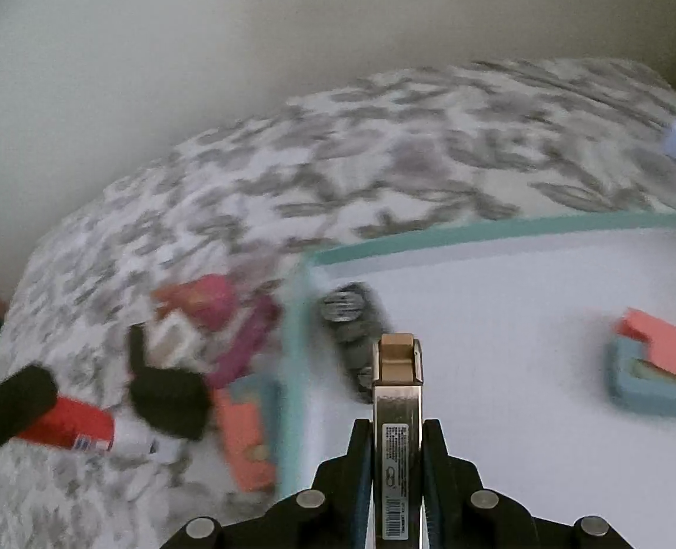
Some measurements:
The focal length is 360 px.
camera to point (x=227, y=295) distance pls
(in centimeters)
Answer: 25.3 cm
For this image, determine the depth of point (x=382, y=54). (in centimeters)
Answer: 41.1 cm
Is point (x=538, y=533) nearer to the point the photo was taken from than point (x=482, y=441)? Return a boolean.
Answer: True
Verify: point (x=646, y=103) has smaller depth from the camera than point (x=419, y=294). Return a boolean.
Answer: False
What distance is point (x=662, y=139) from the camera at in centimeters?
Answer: 21.8 cm
